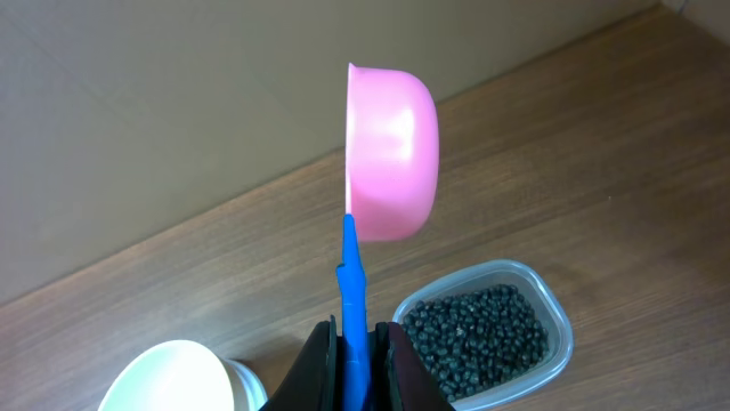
Q1. Checking: how far is the spot at pixel x=704, y=72 from the spot at pixel x=199, y=37, in cm? Just the number.
A1. 65.0

Q2. For this image, determine the depth of the pink scoop near x=394, y=154. In cm, please. Just the number.
A2. 13.4

Q3. Camera-to-spot at pixel x=534, y=203 range, in cm? Just the number.
A3. 47.3

Q4. Report the depth difference of the spot at pixel x=704, y=72 with respect to the spot at pixel x=722, y=279. In cm, please. Just the number.
A4. 11.7

Q5. Under 30 centimetres from the camera, the spot at pixel x=199, y=37? Return a boolean.
A5. false

